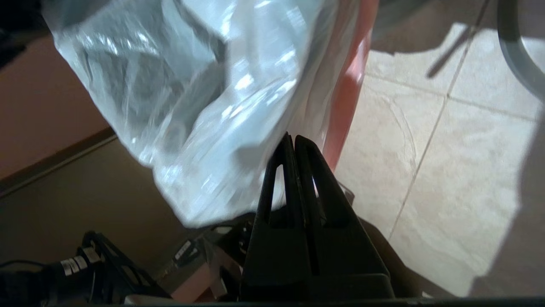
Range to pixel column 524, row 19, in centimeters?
26.5 cm.

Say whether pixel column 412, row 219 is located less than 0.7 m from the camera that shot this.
Yes.

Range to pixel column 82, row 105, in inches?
23.6 in.

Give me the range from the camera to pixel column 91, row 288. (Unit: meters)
0.532 m.

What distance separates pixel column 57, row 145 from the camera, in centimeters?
59.4 cm.

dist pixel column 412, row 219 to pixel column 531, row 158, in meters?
0.216 m.

